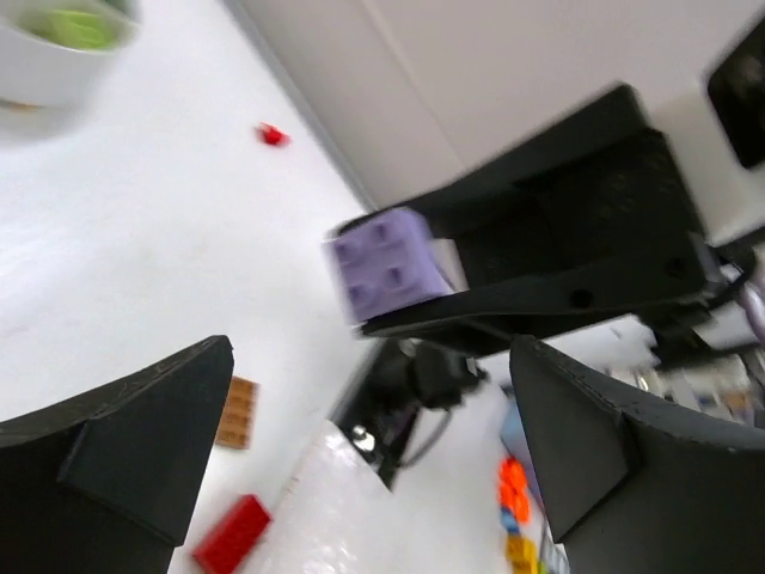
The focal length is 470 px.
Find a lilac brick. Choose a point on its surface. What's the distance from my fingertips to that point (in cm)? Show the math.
Where the fingertips would meet: at (367, 344), depth ≈ 14.9 cm
Lilac brick: at (384, 257), depth ≈ 15.9 cm
Ahead = object depth − fingertip depth = 15.9 − 14.9 = 1.0 cm
Right of the fingertips ≈ 0.5 cm
Down from the fingertips ≈ -2.8 cm
Distance = √(ahead² + right² + down²) = √(1.0² + 0.5² + (-2.8)²) = 3.0 cm
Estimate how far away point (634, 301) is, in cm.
16.2
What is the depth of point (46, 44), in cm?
31.9
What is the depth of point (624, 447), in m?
0.079
